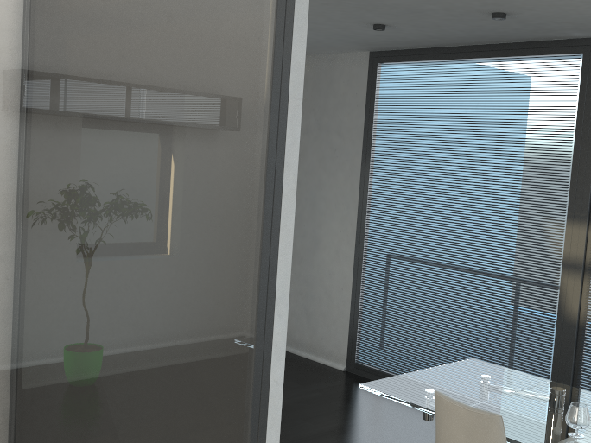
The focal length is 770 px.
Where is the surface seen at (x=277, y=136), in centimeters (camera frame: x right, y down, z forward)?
(-5, -23, 204)

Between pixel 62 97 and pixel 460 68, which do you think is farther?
pixel 460 68

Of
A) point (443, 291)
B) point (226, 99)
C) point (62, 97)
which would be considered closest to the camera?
point (62, 97)

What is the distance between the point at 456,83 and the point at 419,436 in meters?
2.56

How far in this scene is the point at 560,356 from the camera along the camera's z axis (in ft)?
16.6

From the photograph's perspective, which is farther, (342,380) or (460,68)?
(342,380)

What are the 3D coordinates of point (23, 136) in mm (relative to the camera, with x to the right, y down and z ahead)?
(-556, -173, 1594)

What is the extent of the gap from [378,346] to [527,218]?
1.75 m

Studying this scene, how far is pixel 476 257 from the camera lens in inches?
219

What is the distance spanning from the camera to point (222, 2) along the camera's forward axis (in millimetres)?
1880

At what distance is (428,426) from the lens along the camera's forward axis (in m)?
5.29

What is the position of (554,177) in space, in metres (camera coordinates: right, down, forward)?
(1.74, -0.30, 5.09)

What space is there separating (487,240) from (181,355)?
12.9 ft

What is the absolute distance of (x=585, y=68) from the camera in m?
4.90

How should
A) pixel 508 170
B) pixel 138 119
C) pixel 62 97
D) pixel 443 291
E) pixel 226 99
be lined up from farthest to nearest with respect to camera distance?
pixel 443 291, pixel 508 170, pixel 226 99, pixel 138 119, pixel 62 97

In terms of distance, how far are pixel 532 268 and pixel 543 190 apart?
1.78 feet

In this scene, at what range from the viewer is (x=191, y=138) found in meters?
1.86

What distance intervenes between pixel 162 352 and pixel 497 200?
13.0 ft

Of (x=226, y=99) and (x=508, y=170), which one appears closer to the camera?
(x=226, y=99)

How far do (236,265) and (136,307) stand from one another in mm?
298

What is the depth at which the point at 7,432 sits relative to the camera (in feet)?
5.39

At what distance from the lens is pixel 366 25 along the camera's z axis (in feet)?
16.7

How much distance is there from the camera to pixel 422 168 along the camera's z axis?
5.92 meters
